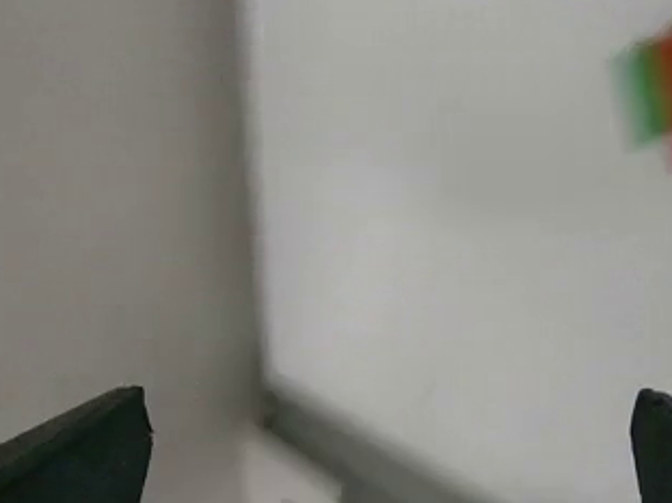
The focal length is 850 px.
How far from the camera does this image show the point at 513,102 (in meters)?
0.504

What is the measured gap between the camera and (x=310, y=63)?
2.279 ft

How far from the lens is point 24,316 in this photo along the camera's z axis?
2.618 feet

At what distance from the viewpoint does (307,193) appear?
728 millimetres

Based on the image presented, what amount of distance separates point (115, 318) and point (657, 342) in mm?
556

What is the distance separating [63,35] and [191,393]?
14.37 inches

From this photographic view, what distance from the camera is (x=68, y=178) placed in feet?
2.630

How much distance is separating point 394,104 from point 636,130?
0.699ft

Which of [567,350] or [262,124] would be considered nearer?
[567,350]

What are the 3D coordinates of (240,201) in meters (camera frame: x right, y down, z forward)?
(-0.095, -0.050, 0.888)

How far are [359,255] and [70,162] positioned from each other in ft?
0.985

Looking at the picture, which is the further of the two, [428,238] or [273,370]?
[273,370]

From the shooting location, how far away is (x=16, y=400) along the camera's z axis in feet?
2.637

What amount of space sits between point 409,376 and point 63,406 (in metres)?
0.367

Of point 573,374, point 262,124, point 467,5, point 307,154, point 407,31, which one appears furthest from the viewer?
point 262,124

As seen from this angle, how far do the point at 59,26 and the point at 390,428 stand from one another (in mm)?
456

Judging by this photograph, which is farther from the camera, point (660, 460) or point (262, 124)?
point (262, 124)

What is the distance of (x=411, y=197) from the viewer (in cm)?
60.4

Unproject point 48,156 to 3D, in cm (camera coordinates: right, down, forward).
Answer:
(-25.5, -8.4, 79.2)

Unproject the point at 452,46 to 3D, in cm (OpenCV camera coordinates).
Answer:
(7.5, -13.0, 54.2)

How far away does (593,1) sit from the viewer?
1.446 feet

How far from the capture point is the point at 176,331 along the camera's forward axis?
34.33 inches

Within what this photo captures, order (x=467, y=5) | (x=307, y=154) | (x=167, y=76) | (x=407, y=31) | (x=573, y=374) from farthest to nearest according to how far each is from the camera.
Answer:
(x=167, y=76)
(x=307, y=154)
(x=407, y=31)
(x=467, y=5)
(x=573, y=374)
